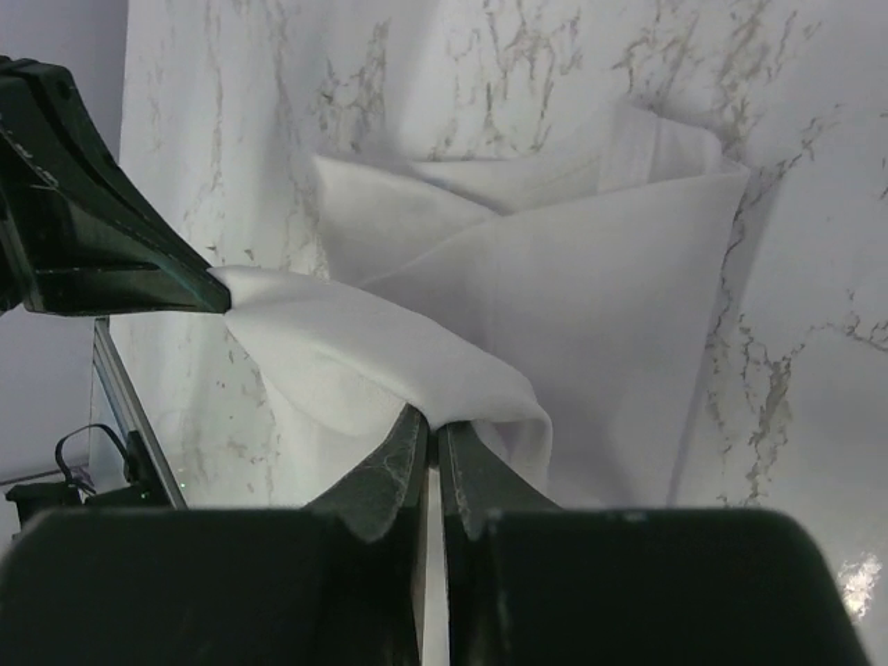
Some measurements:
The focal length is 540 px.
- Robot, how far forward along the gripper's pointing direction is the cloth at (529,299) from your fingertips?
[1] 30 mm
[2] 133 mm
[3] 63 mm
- 3
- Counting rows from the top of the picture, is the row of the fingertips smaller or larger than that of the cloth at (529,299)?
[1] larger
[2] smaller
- 1
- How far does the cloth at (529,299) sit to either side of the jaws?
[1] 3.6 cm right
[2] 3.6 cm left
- 1
